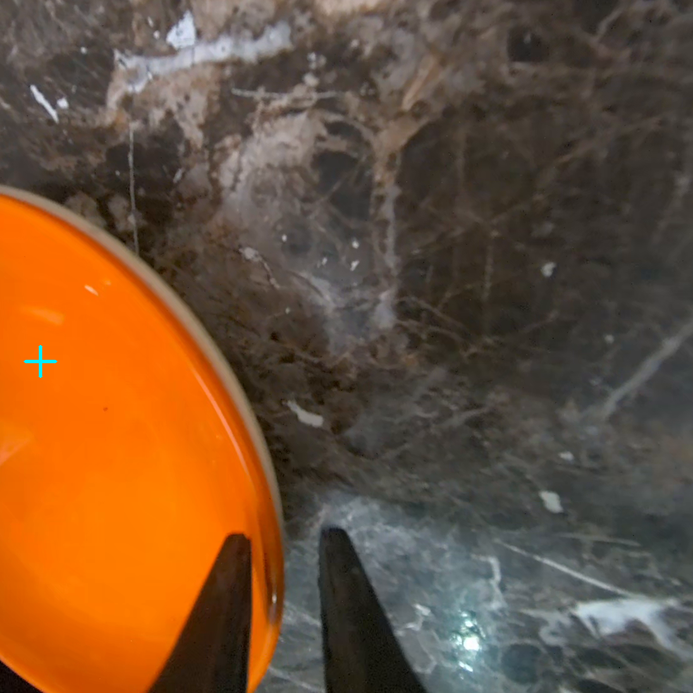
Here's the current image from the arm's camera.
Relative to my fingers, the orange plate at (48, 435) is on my left.
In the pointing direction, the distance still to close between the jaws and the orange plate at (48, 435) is 41 mm.
